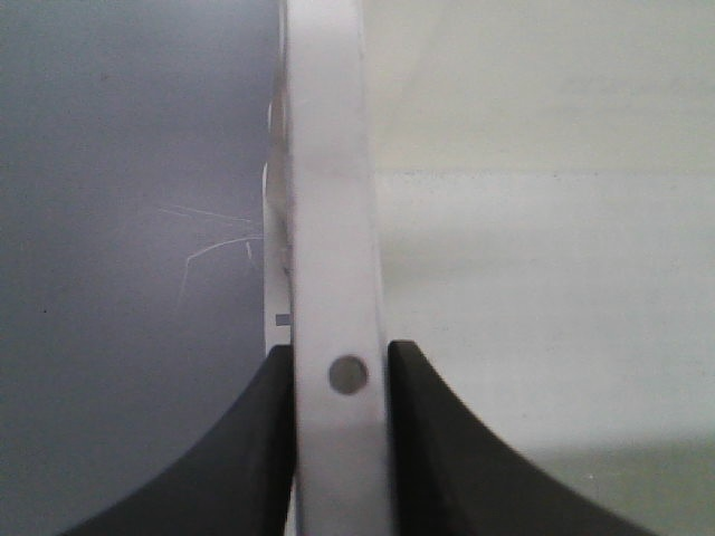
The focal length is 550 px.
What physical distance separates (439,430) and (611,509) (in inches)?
10.39

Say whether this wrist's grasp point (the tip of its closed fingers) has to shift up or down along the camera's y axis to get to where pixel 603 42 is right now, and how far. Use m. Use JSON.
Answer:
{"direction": "up", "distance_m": 0.106}

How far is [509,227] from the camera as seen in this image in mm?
353

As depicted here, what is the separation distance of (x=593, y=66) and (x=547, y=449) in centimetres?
19.3

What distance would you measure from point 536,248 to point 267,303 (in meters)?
0.18

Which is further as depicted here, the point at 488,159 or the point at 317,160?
the point at 488,159

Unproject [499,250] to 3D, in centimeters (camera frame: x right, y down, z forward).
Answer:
(9.7, 0.5, 34.1)

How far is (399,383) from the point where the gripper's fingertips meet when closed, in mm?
24

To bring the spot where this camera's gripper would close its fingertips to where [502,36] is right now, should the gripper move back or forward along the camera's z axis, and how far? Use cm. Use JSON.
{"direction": "forward", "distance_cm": 7.9}

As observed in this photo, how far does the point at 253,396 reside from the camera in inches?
3.64

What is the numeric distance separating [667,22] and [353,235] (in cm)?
17.7

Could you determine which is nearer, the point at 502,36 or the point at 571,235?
the point at 502,36

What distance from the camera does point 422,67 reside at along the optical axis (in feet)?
0.70

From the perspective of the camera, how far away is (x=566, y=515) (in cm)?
6.2

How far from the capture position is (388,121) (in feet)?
0.90

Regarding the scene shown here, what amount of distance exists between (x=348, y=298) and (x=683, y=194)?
0.38 meters

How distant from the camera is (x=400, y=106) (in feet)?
0.83

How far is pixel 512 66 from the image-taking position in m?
0.22

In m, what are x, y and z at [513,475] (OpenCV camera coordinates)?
(0.022, 0.030, 0.071)

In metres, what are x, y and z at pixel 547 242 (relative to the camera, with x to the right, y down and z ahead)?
(0.128, 0.000, 0.346)

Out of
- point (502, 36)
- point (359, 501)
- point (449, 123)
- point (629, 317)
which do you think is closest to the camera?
point (359, 501)

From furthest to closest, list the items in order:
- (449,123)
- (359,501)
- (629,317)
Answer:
(629,317), (449,123), (359,501)

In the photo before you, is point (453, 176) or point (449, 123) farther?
point (453, 176)

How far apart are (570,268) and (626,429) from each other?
0.321 ft

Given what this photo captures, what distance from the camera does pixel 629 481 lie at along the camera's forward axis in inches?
12.02

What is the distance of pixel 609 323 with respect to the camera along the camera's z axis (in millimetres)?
332

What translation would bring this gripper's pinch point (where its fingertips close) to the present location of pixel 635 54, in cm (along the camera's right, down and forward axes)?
(11.5, -10.5, 10.0)
